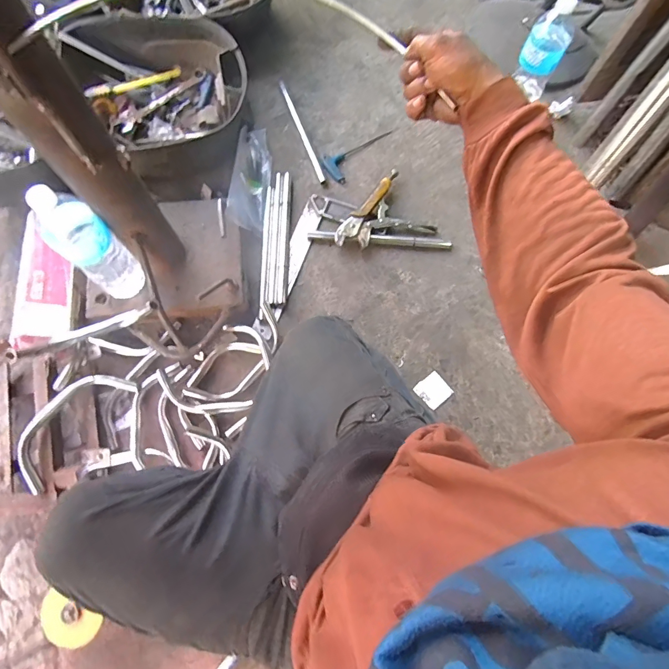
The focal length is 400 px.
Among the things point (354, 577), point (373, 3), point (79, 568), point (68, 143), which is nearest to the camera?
point (354, 577)

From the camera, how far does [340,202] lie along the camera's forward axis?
885mm

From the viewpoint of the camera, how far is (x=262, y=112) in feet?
3.150

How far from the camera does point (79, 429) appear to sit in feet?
2.419

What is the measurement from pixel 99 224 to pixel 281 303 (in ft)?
1.113

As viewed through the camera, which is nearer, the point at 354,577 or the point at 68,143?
the point at 354,577

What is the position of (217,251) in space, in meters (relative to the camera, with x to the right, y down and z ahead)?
(-0.238, -0.168, 0.812)

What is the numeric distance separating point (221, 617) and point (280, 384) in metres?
0.301

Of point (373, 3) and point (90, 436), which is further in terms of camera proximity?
point (373, 3)

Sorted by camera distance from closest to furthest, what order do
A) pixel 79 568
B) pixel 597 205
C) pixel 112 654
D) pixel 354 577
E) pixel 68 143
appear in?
pixel 354 577 < pixel 597 205 < pixel 79 568 < pixel 68 143 < pixel 112 654

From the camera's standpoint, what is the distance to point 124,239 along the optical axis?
65.4 cm

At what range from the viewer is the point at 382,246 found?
2.847 feet

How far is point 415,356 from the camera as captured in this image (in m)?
0.812

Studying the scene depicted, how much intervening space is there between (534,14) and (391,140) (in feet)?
1.534

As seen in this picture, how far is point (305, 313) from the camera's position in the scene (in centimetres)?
83.5

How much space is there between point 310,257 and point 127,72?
62.6 centimetres

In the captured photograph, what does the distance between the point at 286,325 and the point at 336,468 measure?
0.431 m

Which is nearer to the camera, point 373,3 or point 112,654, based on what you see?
point 112,654

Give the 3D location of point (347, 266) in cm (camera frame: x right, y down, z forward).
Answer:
(2.8, -14.7, 86.3)

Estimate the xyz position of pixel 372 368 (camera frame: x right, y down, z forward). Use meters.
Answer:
(0.060, 0.054, 0.634)

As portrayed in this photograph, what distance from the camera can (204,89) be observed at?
0.950 metres

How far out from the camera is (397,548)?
0.998 ft

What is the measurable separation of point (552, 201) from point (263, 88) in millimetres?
860
